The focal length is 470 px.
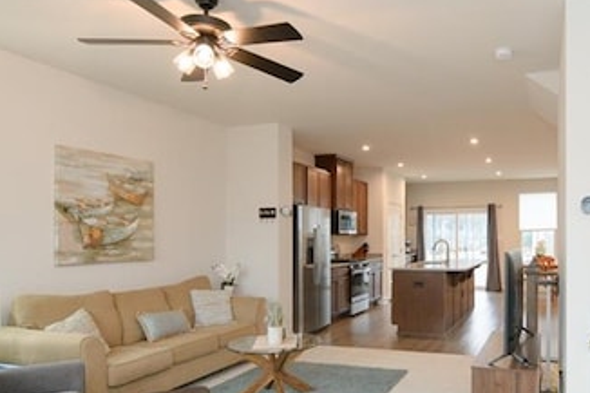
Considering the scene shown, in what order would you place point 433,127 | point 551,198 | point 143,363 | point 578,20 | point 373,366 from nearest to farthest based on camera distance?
1. point 578,20
2. point 143,363
3. point 373,366
4. point 433,127
5. point 551,198

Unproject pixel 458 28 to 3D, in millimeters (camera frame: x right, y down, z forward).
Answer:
(1128, -1142, 3046)

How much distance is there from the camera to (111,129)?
16.1ft

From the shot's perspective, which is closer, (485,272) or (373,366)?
(373,366)

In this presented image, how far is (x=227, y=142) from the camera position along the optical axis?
6.29m

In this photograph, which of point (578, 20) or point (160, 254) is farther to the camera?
point (160, 254)

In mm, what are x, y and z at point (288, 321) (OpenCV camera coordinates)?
(-18, 1590, 5968)

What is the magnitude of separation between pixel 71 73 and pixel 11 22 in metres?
0.99

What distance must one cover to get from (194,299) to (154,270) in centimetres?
53

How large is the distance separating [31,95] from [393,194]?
24.1 feet

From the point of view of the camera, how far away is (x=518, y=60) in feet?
11.5

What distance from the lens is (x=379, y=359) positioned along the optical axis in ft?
16.6

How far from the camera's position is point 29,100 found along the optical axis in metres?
4.30

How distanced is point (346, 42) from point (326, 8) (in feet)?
1.68

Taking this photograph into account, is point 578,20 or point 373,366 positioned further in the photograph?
point 373,366

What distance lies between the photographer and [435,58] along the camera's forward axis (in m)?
3.60

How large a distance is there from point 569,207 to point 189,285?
13.2 feet

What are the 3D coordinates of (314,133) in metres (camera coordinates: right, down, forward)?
(0.33, -0.85, 6.46)

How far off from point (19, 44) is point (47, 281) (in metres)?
1.85

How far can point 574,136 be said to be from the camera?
2487 millimetres

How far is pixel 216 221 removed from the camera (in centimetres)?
609

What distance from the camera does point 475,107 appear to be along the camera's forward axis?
191 inches

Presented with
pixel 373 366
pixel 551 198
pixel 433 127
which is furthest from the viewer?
pixel 551 198
